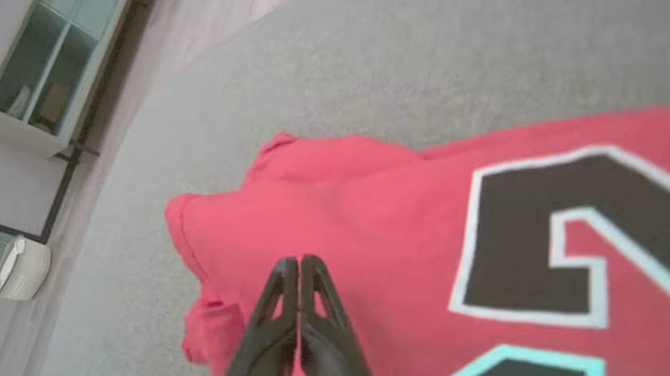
How far back is the spot at pixel (x=136, y=298) relative to the spot at pixel (x=549, y=121), as seen by the camera?
Answer:
~150 millimeters
Which is nearer to the camera, would you say: the spot at pixel (x=19, y=226) or the spot at pixel (x=470, y=74)?
Answer:
the spot at pixel (x=470, y=74)
quick q: the spot at pixel (x=278, y=347) farther from cam than the spot at pixel (x=522, y=128)?
Answer:
no
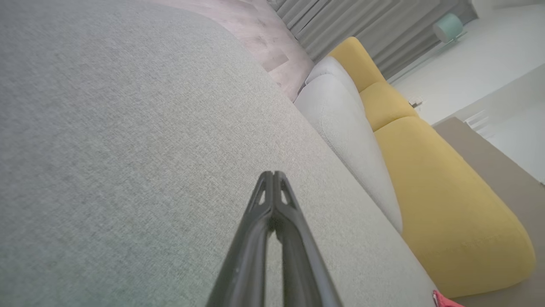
How far back is the spot at pixel (x=76, y=296) relative to the spot at pixel (x=250, y=242), as seen by the camera?
Answer:
~27 millimeters
Which is nearer to the camera, would you say: the spot at pixel (x=394, y=225) or the spot at pixel (x=106, y=254)?
Answer:
the spot at pixel (x=106, y=254)
quick q: the spot at pixel (x=384, y=115) farther from cam than the spot at pixel (x=380, y=144)?
Answer:
yes
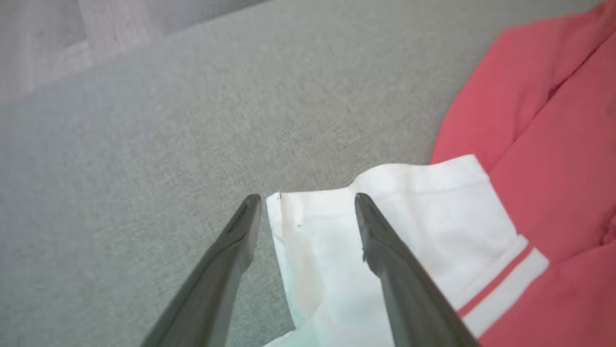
Which is nearer to the camera, would you say: the spot at pixel (x=250, y=24) or the spot at pixel (x=157, y=84)?
Answer:
the spot at pixel (x=157, y=84)
quick q: the spot at pixel (x=357, y=276) farther from cam than the spot at pixel (x=332, y=88)?
Answer:
no
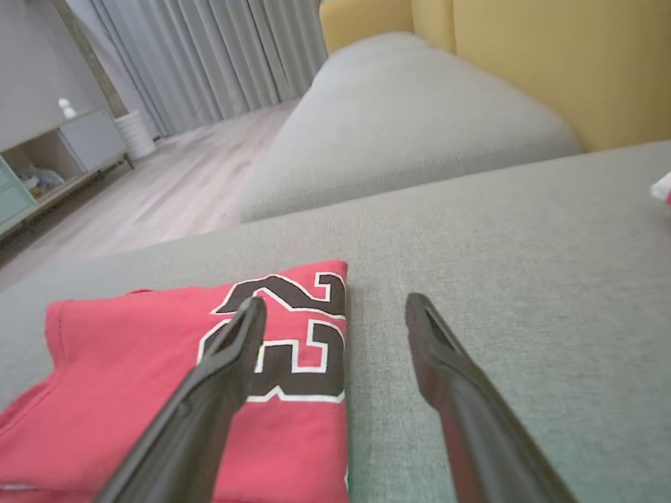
Which is nearer to the camera, would you say: the spot at pixel (x=26, y=108) or the spot at pixel (x=2, y=402)?
Answer:
the spot at pixel (x=2, y=402)
quick q: the spot at pixel (x=446, y=225) farther from cam than the spot at pixel (x=351, y=30)?
Answer:
no
